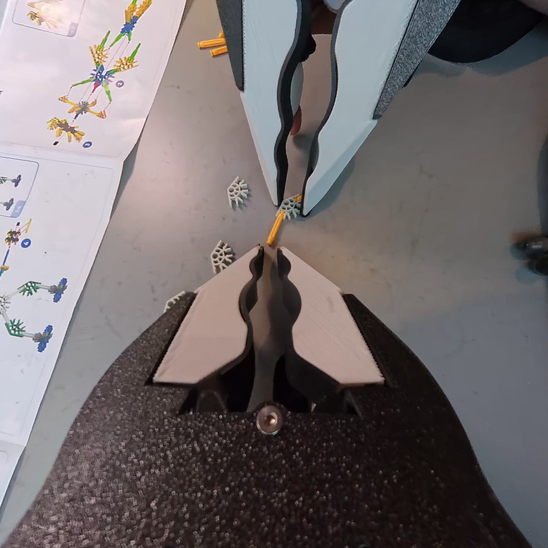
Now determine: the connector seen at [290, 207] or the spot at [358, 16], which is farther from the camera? The connector seen at [290, 207] is more distant.
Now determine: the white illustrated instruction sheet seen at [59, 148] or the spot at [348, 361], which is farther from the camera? The white illustrated instruction sheet seen at [59, 148] is more distant.
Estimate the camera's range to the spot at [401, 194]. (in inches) Looks like 6 inches.
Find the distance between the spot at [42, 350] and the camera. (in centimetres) Maybe 14 centimetres.
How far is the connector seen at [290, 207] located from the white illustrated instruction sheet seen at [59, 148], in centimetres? About 18 centimetres apart.
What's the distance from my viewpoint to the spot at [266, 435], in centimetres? Roughly 5 centimetres from the viewpoint.
